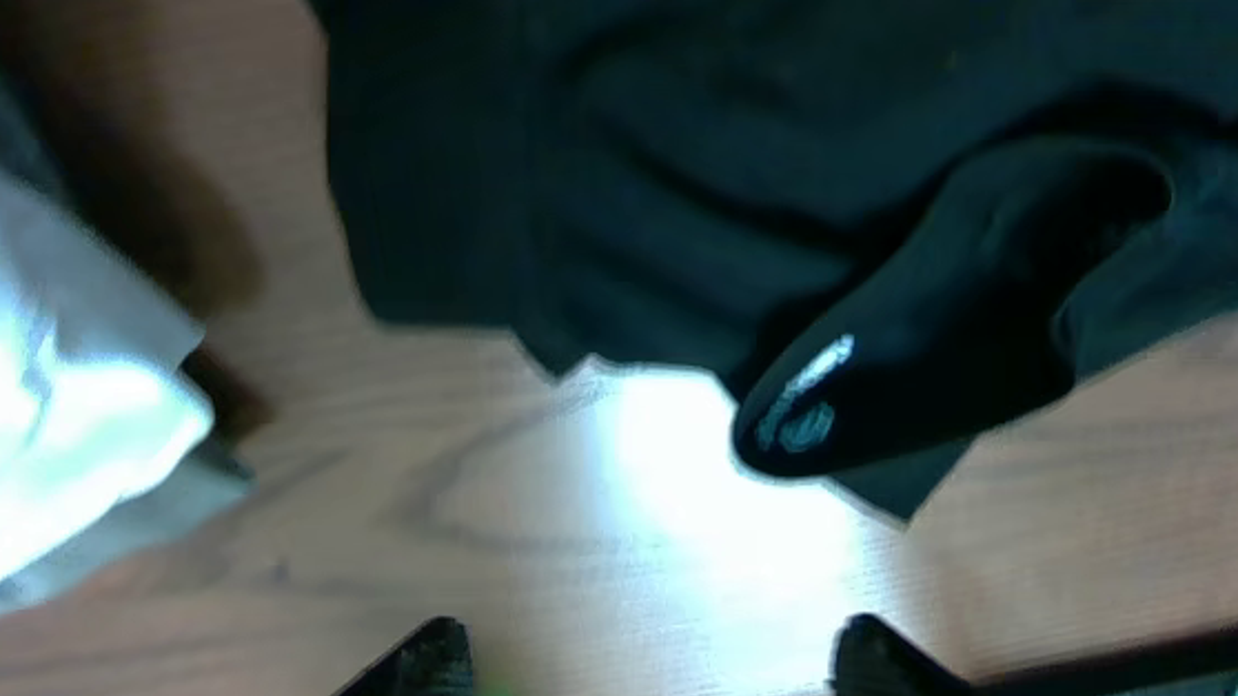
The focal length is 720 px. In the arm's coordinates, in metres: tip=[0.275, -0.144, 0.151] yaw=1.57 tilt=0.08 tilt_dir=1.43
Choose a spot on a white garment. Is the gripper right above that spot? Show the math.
White garment: pixel (76, 415)
Where the gripper would land: (616, 289)
Gap right in the picture ~ -0.136 m
Gap up in the picture ~ -0.012 m
Picture right, in the arm's axes = (cos(yaw), sin(yaw)) = (cos(1.57), sin(1.57)) = (0.001, 1.000)
Picture up, in the arm's axes = (-sin(yaw), cos(yaw)) = (-1.000, 0.001)
Move = gap right * picture right + gap up * picture up = -0.136 * (0.001, 1.000) + (-0.012) * (-1.000, 0.001) = (0.012, -0.136) m
Target = tip + move = (0.275, -0.144) + (0.012, -0.136) = (0.287, -0.280) m
Distance to move = sqrt(0.012**2 + (-0.136)**2) = 0.137 m
Lined up (within 0.02 m)? 0.137 >= 0.02, so no
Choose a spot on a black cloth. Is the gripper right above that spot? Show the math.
Black cloth: pixel (875, 205)
Where the gripper would land: (616, 289)
Gap right in the picture ~ 0.081 m
Gap up in the picture ~ 0.027 m
Picture right, in the arm's axes = (cos(yaw), sin(yaw)) = (cos(1.57), sin(1.57)) = (0.001, 1.000)
Picture up, in the arm's axes = (-sin(yaw), cos(yaw)) = (-1.000, 0.001)
Move = gap right * picture right + gap up * picture up = 0.081 * (0.001, 1.000) + 0.027 * (-1.000, 0.001) = (-0.027, 0.081) m
Target = tip + move = (0.275, -0.144) + (-0.027, 0.081) = (0.248, -0.063) m
Distance to move = sqrt((-0.027)**2 + 0.081**2) = 0.085 m
Lined up (within 0.02 m)? 0.085 >= 0.02, so no
